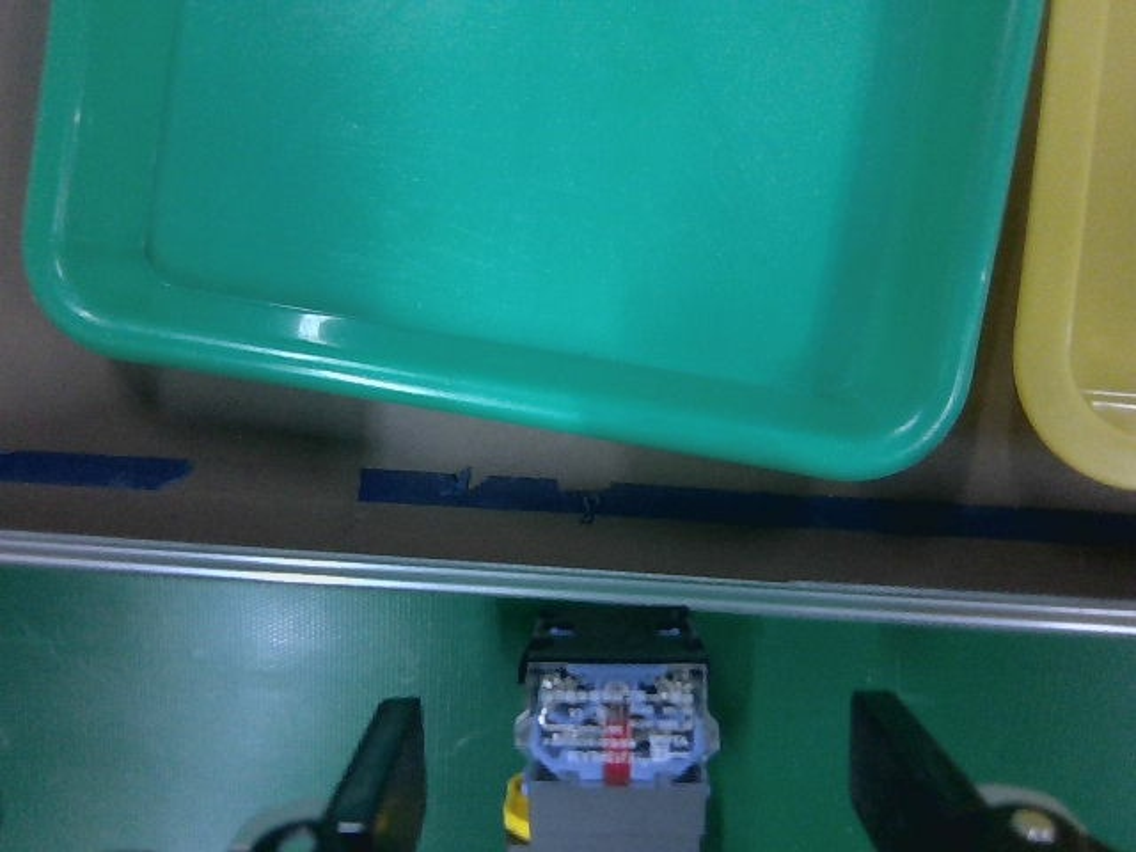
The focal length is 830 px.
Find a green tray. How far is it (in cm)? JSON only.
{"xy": [677, 226], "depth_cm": 23.4}
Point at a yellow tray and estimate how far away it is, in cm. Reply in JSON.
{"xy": [1090, 338], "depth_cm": 23.4}
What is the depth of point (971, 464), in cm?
24.0
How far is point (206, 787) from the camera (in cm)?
18.0
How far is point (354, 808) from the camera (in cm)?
11.3
